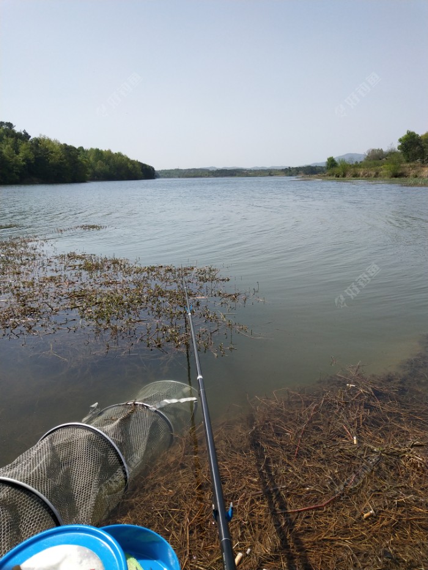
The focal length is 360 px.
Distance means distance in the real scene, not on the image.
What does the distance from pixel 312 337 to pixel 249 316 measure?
4.61 ft

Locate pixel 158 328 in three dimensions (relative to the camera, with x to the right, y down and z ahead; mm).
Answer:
(-1015, 807, 6602)

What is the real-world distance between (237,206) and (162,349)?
947 inches

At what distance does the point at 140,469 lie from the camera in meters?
3.50

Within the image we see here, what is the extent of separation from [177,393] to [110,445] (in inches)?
57.2

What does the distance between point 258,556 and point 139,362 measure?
3379mm

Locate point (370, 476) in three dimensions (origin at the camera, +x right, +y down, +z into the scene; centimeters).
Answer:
(148, 181, 340)

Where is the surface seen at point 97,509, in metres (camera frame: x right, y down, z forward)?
(-0.95, 1.83, 2.94)

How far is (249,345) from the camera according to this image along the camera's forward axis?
612 centimetres

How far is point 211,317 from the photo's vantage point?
7.11m

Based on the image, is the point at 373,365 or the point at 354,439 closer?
the point at 354,439

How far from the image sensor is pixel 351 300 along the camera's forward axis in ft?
26.3

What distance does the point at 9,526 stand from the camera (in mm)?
2262

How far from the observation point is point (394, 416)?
4.24m

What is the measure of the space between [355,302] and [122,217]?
60.4 ft

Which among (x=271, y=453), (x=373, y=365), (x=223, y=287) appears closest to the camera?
(x=271, y=453)

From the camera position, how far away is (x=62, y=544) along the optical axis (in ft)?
5.41

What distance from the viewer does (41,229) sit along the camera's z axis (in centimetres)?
1884

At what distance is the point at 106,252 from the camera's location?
1318 cm

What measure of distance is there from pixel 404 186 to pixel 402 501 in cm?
4378

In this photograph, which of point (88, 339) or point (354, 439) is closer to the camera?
point (354, 439)

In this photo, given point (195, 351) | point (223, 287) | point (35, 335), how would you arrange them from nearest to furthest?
1. point (195, 351)
2. point (35, 335)
3. point (223, 287)
